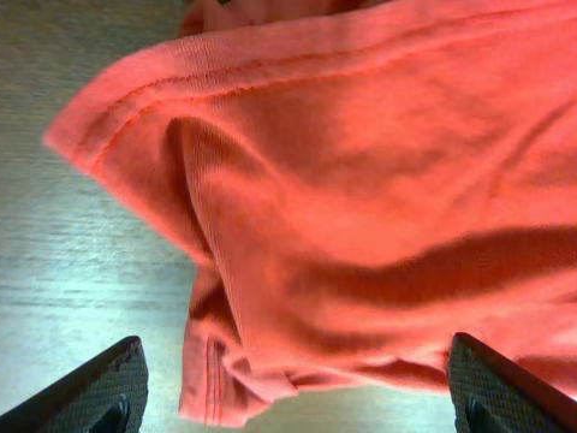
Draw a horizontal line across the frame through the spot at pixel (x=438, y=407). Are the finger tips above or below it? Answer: above
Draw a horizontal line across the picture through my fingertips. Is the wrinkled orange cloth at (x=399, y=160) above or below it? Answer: above
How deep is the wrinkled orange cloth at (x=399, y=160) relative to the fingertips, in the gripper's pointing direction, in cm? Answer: 6.2cm
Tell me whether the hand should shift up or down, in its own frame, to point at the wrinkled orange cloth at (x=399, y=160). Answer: up
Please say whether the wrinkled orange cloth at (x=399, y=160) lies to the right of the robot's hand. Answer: yes
